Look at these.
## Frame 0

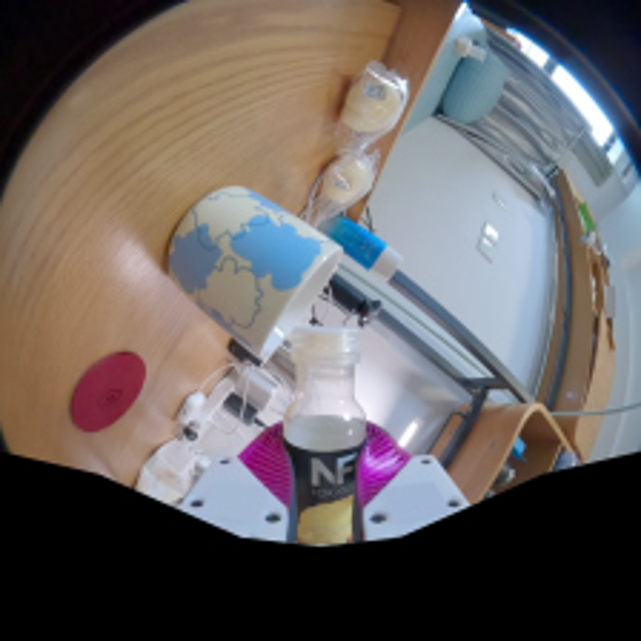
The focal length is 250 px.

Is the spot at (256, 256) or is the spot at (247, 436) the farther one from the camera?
the spot at (247, 436)
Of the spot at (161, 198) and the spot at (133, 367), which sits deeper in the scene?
the spot at (133, 367)
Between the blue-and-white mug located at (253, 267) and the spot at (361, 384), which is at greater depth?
the spot at (361, 384)
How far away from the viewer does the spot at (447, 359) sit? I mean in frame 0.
58.3 cm
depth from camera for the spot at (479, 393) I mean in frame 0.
49.4 cm
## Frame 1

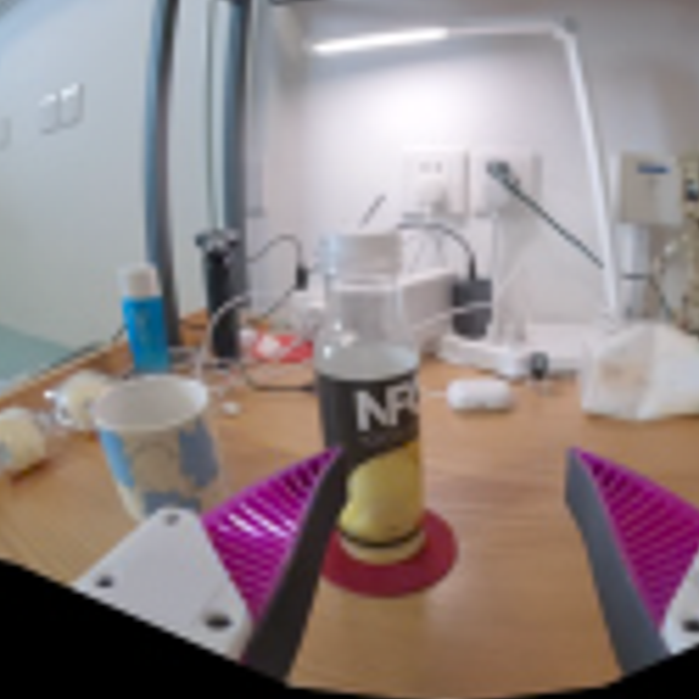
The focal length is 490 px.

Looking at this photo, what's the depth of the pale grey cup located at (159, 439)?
26.4 cm
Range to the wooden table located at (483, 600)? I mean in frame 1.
23.0 cm
